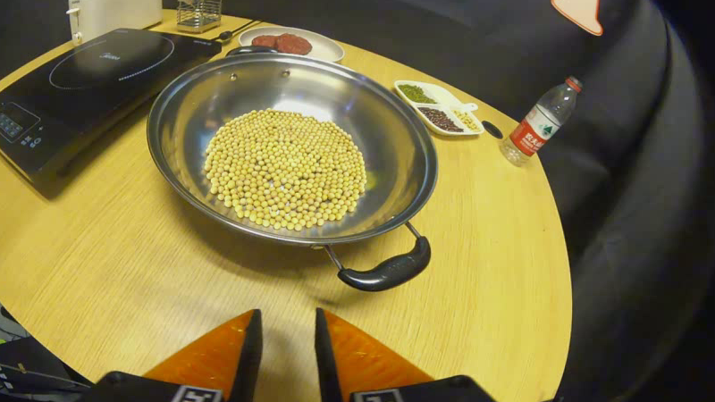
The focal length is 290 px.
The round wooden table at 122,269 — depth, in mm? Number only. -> 162
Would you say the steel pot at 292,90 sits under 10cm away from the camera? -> No
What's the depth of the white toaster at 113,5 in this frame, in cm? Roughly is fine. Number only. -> 28
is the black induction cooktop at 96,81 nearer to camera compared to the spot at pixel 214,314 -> No
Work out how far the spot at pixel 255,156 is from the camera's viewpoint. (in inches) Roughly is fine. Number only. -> 11
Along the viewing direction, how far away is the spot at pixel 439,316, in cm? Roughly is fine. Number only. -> 24
